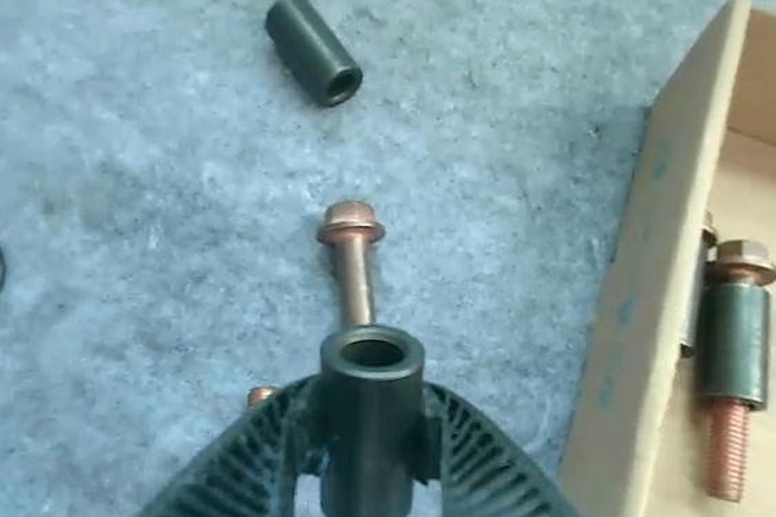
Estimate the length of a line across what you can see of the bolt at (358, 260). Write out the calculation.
Physical span ≈ 3.5 cm
Edges: (341, 201), (375, 315)
Apparent span = √((375 - 341)² + (315 - 201)²) = 119 px
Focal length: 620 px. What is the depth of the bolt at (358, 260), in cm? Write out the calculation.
Depth = focal length × physical span / apparent span = 620 × 3.5 / 119 = 18.2 cm
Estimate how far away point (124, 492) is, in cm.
16.7
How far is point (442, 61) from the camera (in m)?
0.22
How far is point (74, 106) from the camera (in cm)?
20.3
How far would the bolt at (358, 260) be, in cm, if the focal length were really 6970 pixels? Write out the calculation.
Depth = focal length × physical span / apparent span = 6970 × 3.5 / 119 = 205.0 cm
